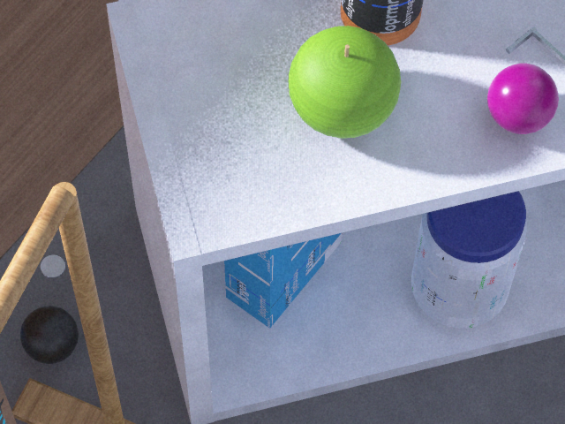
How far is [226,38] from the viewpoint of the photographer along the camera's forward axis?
45.24 inches

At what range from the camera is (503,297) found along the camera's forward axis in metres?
1.338

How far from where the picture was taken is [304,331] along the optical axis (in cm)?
136.2

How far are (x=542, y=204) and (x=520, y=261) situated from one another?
0.052 metres

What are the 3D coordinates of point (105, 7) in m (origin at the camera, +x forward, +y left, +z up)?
(1.874, 0.181, 0.209)

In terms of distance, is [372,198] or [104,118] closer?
[372,198]

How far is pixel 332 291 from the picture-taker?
1377mm

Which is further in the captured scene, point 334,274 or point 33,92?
point 33,92

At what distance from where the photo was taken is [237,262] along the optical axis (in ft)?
4.263

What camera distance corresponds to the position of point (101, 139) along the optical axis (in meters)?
2.069

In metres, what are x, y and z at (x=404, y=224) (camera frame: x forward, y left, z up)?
(1.402, -0.093, -0.010)

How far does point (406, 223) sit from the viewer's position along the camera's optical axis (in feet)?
4.600

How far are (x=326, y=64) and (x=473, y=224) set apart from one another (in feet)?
0.771

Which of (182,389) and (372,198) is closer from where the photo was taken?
(372,198)

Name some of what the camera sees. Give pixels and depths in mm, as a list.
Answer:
- jar (469, 259): 1256 mm
- ball (48, 335): 1333 mm

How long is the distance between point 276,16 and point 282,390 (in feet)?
1.032

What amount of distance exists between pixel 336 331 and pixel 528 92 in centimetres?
33.6

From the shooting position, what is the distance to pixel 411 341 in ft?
4.461
